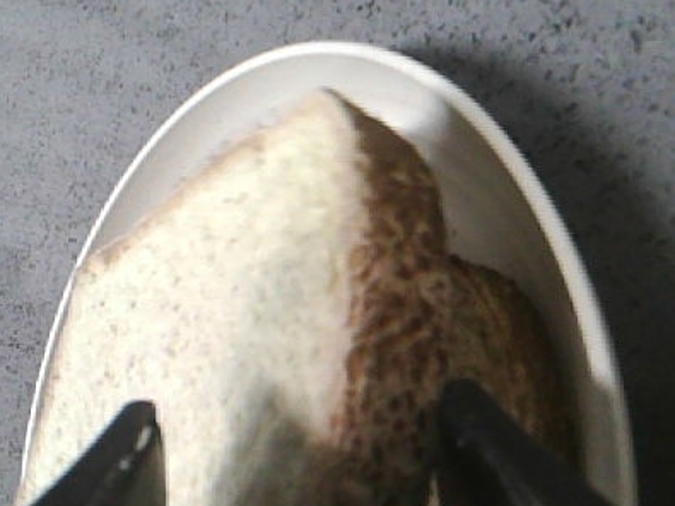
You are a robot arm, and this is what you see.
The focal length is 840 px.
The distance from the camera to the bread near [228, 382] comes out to 14.0 cm.
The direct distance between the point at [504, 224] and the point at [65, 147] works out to 23.2 cm.
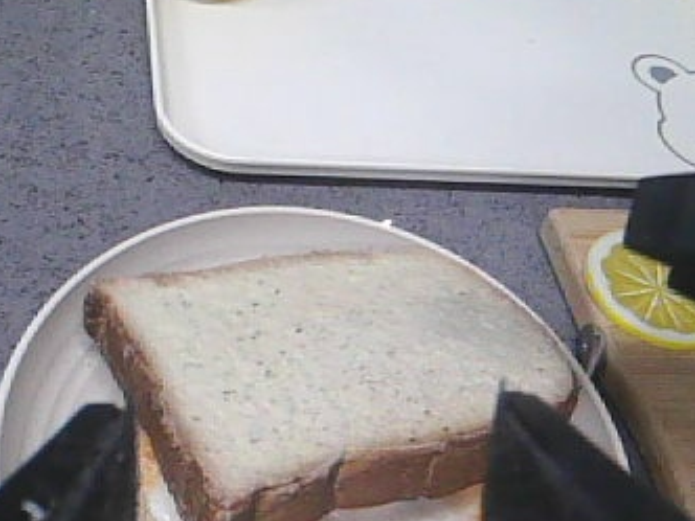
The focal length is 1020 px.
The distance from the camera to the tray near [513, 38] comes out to 54.2 cm.
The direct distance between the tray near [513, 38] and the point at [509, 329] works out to 23.5 cm.
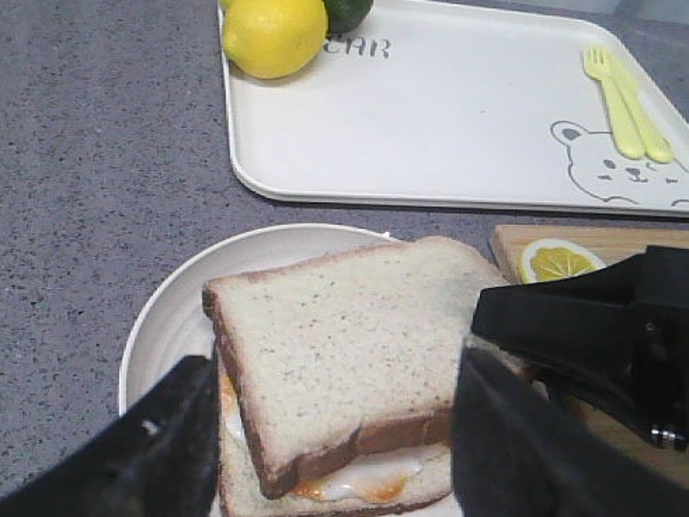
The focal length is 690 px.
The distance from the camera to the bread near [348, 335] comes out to 30.9 cm.
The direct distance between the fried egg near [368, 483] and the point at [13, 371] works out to 16.7 cm.
